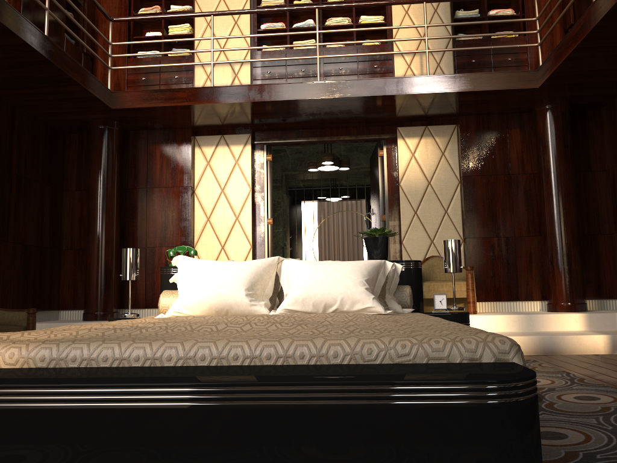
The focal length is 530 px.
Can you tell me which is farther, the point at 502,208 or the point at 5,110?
the point at 502,208

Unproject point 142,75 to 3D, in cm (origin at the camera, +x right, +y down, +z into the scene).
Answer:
(-179, -169, 576)

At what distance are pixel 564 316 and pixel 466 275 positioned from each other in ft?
2.83

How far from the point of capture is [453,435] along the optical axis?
0.89 metres

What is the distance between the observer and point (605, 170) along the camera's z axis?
16.8 feet

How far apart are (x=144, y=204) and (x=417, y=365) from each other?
4.76 metres

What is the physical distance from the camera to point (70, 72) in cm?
417

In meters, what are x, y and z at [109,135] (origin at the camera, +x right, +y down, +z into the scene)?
(-1.93, -0.93, 5.18)

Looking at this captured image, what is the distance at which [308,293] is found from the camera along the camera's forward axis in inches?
91.0

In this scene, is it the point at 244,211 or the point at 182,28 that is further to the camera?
the point at 182,28

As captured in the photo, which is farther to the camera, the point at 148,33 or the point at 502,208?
the point at 148,33

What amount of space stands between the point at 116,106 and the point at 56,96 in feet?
1.68

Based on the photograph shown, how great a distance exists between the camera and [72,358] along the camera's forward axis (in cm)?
120

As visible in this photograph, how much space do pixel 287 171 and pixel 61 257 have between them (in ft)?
9.96

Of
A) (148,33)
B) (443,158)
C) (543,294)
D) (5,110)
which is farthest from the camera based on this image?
(148,33)

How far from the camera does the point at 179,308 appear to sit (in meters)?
2.38

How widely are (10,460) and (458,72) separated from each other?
5.40m

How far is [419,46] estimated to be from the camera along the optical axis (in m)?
5.50

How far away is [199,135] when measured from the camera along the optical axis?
561 centimetres

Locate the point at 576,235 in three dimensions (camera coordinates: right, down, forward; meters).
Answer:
(2.37, 0.03, 4.72)

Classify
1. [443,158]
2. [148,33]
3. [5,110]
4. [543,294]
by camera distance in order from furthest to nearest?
[148,33]
[443,158]
[543,294]
[5,110]

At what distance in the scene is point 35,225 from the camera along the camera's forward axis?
5017mm

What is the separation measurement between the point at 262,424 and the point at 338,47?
207 inches
